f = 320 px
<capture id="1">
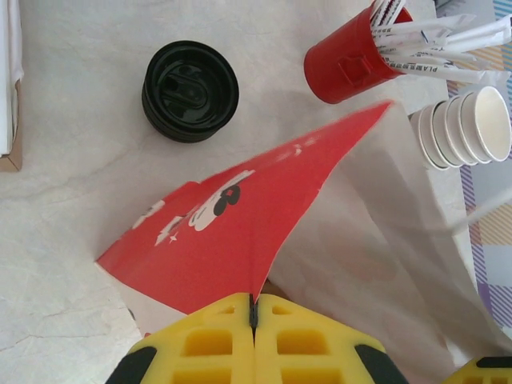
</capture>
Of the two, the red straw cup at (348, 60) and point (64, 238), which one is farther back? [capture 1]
The red straw cup at (348, 60) is farther.

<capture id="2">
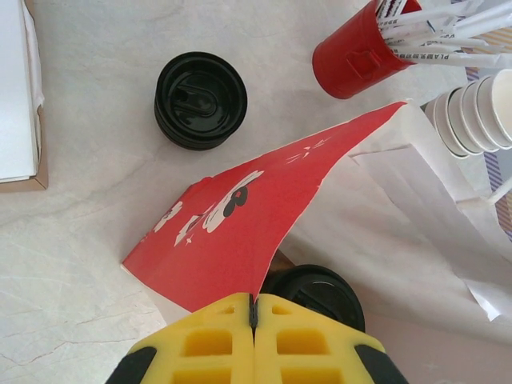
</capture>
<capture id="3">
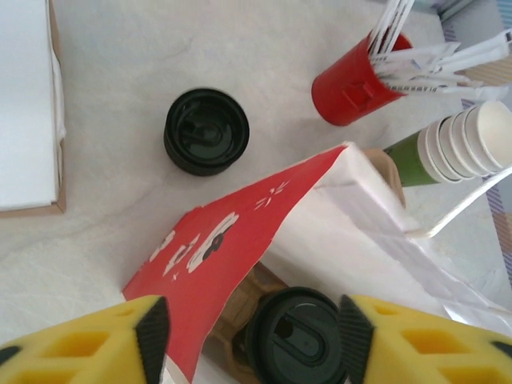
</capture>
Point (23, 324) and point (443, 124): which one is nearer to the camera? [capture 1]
Point (23, 324) is closest.

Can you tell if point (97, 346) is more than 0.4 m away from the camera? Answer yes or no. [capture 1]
No

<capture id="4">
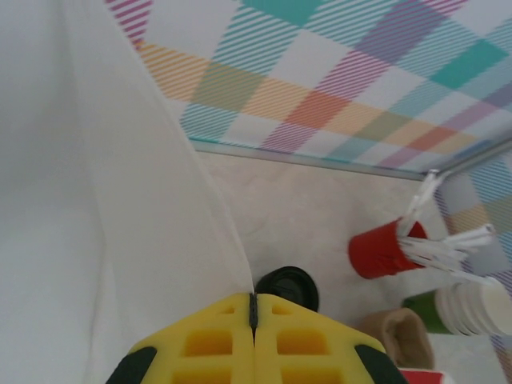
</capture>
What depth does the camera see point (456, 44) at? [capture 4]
Roughly 0.455 m from the viewpoint.

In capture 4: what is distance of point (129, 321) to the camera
Around 0.332 m.

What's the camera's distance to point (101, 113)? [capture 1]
Around 0.307 m.

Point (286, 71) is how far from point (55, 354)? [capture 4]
roughly 0.445 m

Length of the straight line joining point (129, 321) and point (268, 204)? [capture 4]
0.314 m

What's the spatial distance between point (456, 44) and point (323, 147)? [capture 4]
Somewhere around 0.289 m.

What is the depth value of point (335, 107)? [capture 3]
0.450 m, roughly.

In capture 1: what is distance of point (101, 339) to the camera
Around 0.288 m.

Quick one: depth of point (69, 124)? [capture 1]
Looks like 0.292 m.

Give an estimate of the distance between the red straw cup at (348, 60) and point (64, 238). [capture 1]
Approximately 0.367 m.

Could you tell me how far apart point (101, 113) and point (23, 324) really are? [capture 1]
Roughly 0.199 m.

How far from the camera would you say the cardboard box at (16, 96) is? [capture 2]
0.240 m from the camera.

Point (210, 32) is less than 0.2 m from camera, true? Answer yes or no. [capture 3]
No

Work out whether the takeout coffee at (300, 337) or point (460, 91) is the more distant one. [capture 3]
Point (460, 91) is deeper.

